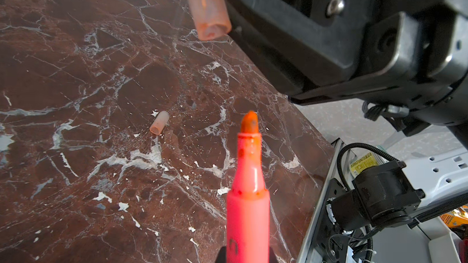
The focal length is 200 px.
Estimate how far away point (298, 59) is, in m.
0.087
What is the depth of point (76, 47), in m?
0.294
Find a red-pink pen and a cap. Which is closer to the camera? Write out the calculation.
Red-pink pen: at (247, 184), depth ≈ 6.0 cm
Cap: at (208, 10), depth ≈ 8.2 cm
Depths: 6.0 < 8.2
Closer to the camera: red-pink pen
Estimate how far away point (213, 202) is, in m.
0.281
